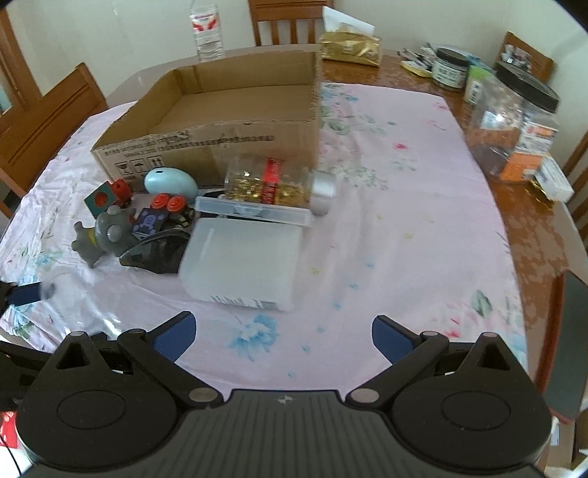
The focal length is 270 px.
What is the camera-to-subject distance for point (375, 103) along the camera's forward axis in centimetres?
36.3

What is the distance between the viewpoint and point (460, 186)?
0.855 feet

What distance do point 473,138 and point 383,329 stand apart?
332 mm

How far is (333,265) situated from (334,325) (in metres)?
0.052

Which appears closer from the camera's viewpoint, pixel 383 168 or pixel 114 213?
pixel 114 213

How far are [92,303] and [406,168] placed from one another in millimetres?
370

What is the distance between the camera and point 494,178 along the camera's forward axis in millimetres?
261

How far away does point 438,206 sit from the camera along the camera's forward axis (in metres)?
0.248

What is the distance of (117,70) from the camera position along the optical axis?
114.1 cm

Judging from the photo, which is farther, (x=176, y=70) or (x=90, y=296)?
(x=176, y=70)

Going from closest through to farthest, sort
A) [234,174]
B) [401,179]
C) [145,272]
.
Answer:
[234,174], [145,272], [401,179]

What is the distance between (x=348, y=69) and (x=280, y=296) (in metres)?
0.500

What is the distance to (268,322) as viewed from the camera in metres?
0.205

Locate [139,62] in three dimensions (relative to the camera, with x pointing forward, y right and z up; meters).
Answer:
(1.119, -0.835, 1.086)

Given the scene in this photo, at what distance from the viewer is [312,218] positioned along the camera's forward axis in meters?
0.251

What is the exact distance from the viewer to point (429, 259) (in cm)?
21.8

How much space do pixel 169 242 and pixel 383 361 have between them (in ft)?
0.637

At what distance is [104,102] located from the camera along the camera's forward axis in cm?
53.1

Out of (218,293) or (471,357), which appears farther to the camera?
(218,293)

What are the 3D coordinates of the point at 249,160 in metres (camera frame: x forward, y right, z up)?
(0.220, -0.030, 0.077)

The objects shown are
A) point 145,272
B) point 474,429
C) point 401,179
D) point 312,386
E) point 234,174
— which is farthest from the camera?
point 401,179

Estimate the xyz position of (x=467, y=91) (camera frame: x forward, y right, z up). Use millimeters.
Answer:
(367, 348, 306)

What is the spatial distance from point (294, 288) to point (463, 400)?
174mm
